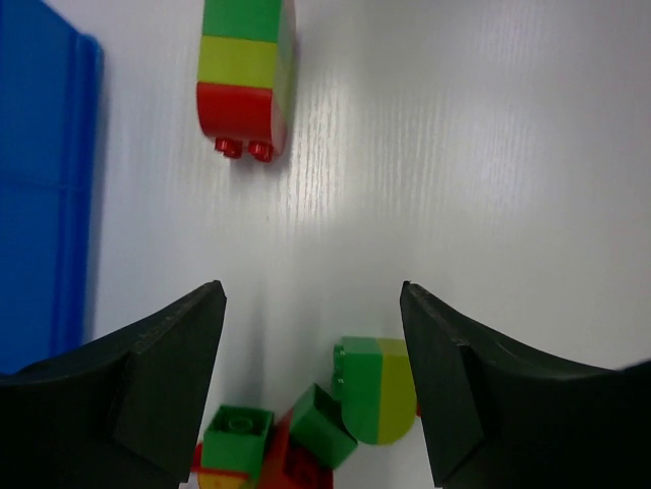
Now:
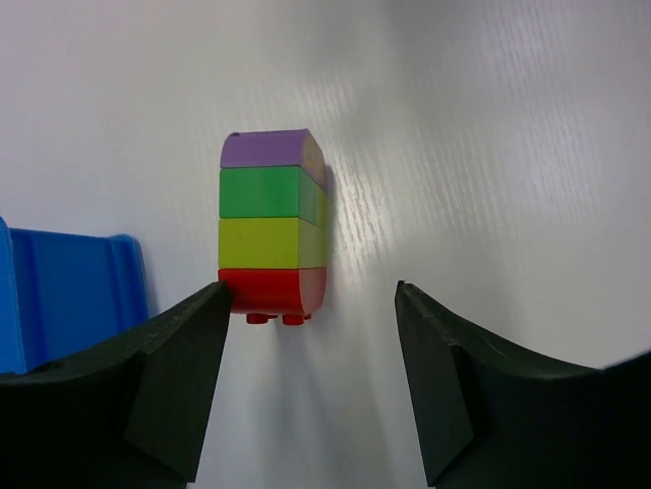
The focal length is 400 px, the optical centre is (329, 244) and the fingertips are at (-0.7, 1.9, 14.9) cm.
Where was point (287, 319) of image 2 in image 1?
[254, 147]
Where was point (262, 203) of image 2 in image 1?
[245, 25]
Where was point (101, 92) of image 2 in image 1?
out of view
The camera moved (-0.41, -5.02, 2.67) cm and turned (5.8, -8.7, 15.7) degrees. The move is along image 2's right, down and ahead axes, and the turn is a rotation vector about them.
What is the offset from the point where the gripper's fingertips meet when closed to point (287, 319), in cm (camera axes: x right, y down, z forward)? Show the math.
In image 1: (254, 147)
Lens distortion: small
With the camera's turn undone = (254, 147) rotated by (-5.8, 8.7, -15.7) degrees = (299, 205)
Shift in y = 205 - 319 = -114 px
Pixels from centre = 205 - 244 = -39 px
Depth = (focal length · move down - pixels from centre · move ahead) / shift = (400 · (-5.02) - (-39) · 2.67) / (-114) = (-2008 - (-104.13)) / (-114) = -1903.87 / (-114) = 16.7 cm
Right of the camera = (x - centre x) · depth / focal length = (287 - 329) · 16.7 / 400 = -1.8 cm
Down from the camera = (y - centre y) · depth / focal length = (319 - 244) · 16.7 / 400 = 3.1 cm
Offset = (right, down, depth) - fingertips = (-1.8, 3.1, 16.7) - (-0.7, 1.9, 14.9) = (-1.1, 1.2, 1.8) cm
Between the fingers? no
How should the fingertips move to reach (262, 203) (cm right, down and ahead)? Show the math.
In image 1: (245, 25)
Lens distortion: small
With the camera's turn undone = (245, 25) rotated by (-5.8, 8.7, -15.7) degrees = (262, 100)
Shift in y = 100 - 203 = -103 px
Pixels from centre = 100 - 244 = -144 px
Depth = (focal length · move down - pixels from centre · move ahead) / shift = (400 · (-5.02) - (-144) · 2.67) / (-103) = (-2008 - (-384.48)) / (-103) = -1623.52 / (-103) = 15.8 cm
Right of the camera = (x - centre x) · depth / focal length = (262 - 329) · 15.8 / 400 = -2.6 cm
Down from the camera = (y - centre y) · depth / focal length = (203 - 244) · 15.8 / 400 = -1.6 cm
Offset = (right, down, depth) - fingertips = (-2.6, -1.6, 15.8) - (-0.7, 1.9, 14.9) = (-1.9, -3.5, 0.9) cm
Between the fingers? no
